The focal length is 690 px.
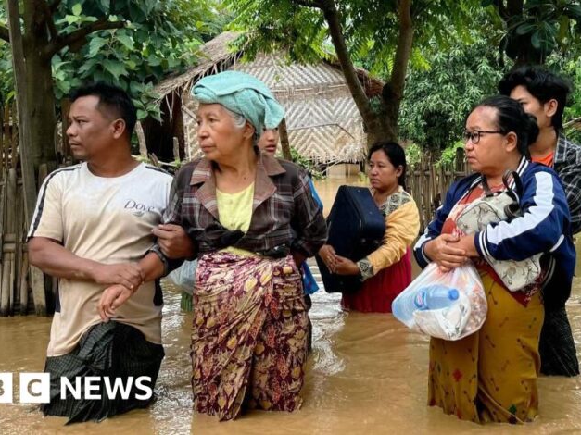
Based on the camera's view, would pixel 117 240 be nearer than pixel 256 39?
Yes

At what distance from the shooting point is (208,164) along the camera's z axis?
3.32 meters

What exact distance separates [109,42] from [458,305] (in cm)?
448

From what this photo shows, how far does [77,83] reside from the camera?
7.67 meters

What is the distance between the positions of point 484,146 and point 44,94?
3.80m

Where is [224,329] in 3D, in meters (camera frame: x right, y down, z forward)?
(-0.30, 0.51, 3.18)

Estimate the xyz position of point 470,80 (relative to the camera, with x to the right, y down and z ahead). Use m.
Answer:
(5.33, -4.06, 20.27)

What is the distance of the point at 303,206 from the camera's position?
3.37 metres

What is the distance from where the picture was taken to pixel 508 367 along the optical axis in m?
3.03

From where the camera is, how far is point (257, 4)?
27.1 ft

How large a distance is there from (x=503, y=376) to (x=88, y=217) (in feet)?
6.69

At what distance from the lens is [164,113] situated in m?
18.2

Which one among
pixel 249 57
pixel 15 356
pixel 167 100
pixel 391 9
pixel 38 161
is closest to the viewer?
pixel 15 356

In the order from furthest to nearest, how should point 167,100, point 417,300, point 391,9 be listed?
1. point 167,100
2. point 391,9
3. point 417,300

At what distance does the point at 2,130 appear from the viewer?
768 centimetres

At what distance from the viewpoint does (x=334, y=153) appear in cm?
2137

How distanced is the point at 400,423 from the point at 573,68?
2176cm

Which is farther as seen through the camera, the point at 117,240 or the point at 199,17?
the point at 199,17

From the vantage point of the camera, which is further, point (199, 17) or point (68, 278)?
point (199, 17)

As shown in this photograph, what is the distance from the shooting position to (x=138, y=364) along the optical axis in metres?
3.41

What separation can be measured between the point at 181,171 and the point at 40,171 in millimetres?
2533

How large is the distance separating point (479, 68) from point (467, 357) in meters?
18.5

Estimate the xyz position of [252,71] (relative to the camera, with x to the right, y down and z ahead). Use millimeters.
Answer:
(-1119, -4311, 20394)
